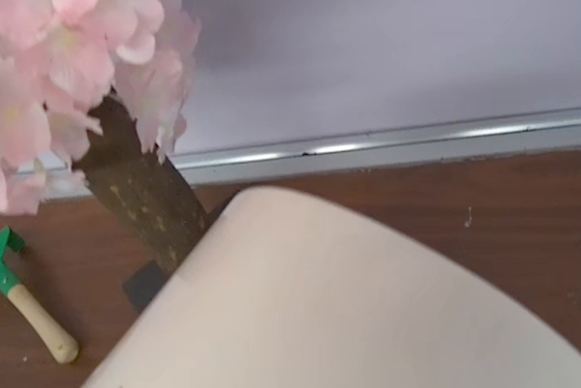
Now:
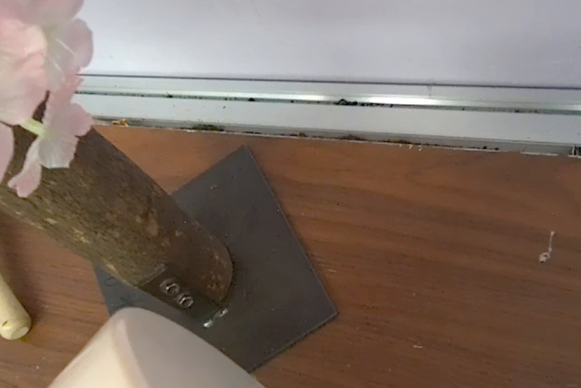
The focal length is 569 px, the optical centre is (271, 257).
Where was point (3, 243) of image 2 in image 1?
[46, 291]
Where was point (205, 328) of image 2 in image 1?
hidden
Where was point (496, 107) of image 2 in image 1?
[416, 139]
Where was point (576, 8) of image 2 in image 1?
[455, 62]
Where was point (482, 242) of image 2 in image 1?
[423, 223]
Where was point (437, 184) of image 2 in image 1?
[385, 193]
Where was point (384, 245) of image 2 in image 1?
hidden
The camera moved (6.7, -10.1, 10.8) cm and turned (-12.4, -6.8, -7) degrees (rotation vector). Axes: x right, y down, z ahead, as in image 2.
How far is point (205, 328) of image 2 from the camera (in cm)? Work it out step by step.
Match in image 1: hidden, so can't triangulate
Estimated depth ≈ 38.2 cm
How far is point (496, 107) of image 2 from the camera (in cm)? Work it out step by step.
Match in image 1: (416, 139)
Lens distortion: small, but non-square pixels can throw off triangulation
Estimated depth ≈ 37.0 cm
